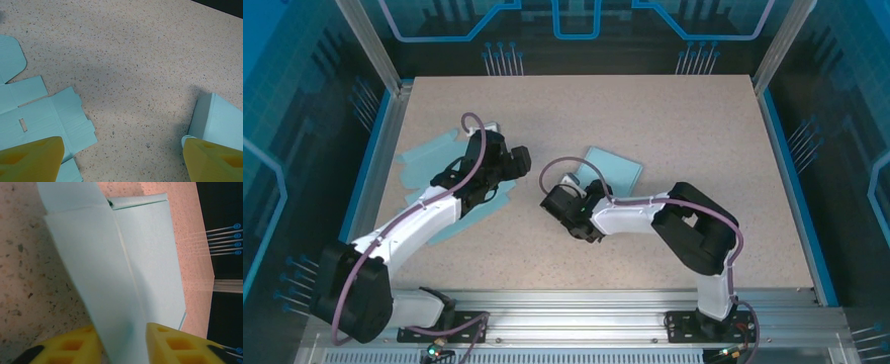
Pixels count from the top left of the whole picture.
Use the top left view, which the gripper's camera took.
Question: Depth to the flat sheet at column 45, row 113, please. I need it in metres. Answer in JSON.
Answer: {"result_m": 0.222}

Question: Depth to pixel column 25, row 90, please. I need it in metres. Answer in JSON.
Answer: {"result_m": 0.225}

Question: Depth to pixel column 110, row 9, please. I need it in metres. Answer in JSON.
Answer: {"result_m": 0.335}

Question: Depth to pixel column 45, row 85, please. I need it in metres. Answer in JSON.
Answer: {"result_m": 0.238}

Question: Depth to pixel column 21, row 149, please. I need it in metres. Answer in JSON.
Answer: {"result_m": 0.072}

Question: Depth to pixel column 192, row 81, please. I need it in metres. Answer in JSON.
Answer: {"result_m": 0.329}

